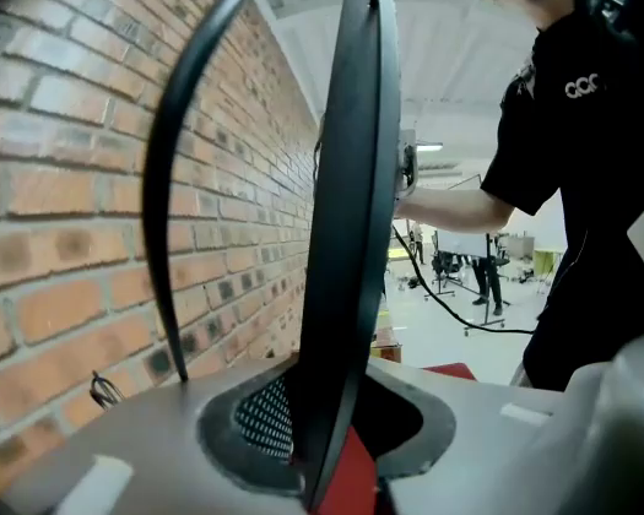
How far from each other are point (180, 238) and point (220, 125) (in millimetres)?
319

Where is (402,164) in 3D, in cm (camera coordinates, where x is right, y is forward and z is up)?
(9.5, 19.8, 11.0)

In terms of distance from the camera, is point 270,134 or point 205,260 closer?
point 205,260

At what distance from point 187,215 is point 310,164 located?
1.25 m

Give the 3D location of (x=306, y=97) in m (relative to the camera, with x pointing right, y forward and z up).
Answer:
(-0.151, 1.423, 1.479)

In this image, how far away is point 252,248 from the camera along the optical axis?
51.1 cm

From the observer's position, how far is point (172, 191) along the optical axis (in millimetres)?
268

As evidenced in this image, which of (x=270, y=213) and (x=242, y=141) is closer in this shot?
(x=242, y=141)

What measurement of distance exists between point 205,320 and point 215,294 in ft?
0.19

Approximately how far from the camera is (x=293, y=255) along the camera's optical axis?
2.717 feet

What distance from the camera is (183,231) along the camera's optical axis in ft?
0.95

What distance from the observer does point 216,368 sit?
0.31 m

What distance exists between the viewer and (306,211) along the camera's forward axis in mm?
1094

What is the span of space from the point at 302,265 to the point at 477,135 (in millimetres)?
3851

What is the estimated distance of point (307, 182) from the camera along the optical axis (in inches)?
47.06

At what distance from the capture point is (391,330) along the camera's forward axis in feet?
2.27

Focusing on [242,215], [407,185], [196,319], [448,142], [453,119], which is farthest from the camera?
[448,142]

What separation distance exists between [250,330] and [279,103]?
102.6 cm

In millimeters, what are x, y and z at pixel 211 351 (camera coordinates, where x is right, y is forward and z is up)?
(-217, 310, -182)

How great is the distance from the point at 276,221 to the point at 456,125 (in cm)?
346.5

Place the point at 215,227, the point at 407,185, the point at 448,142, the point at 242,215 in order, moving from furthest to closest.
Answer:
1. the point at 448,142
2. the point at 242,215
3. the point at 215,227
4. the point at 407,185

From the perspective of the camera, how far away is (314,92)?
1.80 meters

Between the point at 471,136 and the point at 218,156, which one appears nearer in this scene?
the point at 218,156
